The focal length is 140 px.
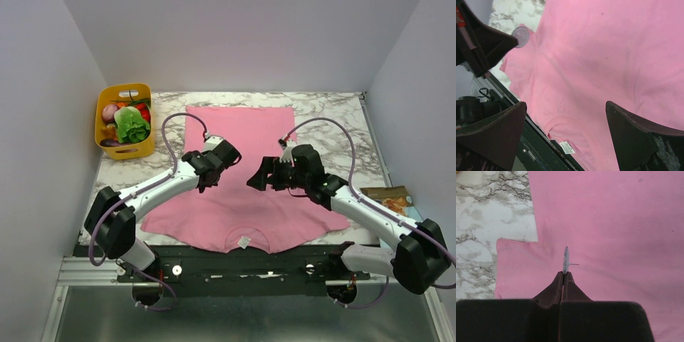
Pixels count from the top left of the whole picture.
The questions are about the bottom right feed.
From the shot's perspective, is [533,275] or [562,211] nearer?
[562,211]

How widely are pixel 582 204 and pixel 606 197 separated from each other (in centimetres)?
3.8

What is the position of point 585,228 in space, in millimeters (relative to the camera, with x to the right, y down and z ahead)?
(24, -50, 235)

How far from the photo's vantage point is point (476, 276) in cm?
32.6

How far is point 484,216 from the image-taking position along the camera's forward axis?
0.917ft

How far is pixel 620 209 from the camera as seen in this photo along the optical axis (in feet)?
0.70

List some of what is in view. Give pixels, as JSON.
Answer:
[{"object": "brooch", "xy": [566, 259]}]

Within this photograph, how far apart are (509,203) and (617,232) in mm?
203

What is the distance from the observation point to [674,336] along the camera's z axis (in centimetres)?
24.3

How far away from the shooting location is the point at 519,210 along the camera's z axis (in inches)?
10.13

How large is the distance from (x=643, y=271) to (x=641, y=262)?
1.6 centimetres

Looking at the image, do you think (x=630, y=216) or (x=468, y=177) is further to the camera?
(x=468, y=177)

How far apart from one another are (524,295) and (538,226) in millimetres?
154

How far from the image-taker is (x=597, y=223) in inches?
8.99

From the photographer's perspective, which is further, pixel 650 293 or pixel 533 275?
pixel 533 275

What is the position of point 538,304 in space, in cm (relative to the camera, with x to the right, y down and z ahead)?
(-0.9, 1.4, 4.0)

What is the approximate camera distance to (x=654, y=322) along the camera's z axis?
24.6 centimetres

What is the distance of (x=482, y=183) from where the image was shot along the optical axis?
0.859 ft
